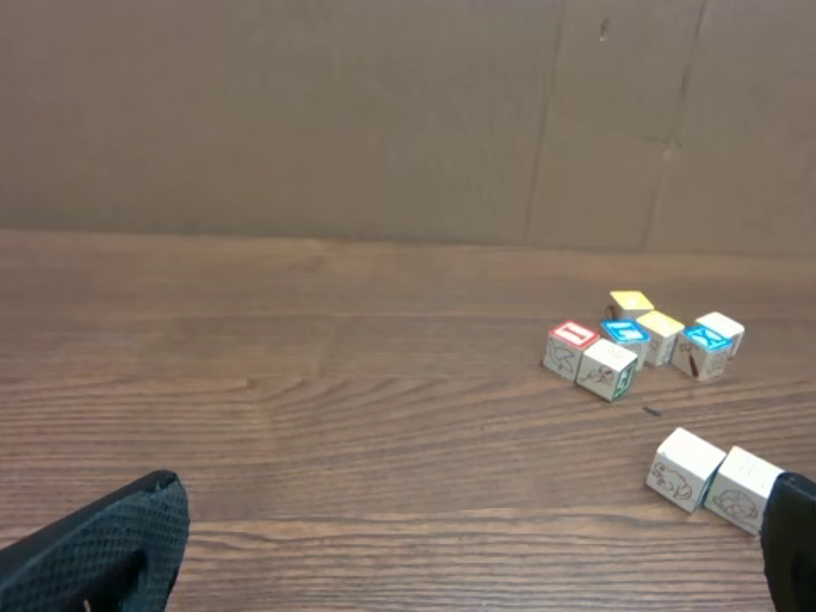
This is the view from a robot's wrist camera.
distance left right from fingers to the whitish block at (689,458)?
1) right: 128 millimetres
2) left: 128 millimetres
1)
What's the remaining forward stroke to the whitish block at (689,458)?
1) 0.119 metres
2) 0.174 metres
2)
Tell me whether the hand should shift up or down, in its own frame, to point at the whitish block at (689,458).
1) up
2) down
2)
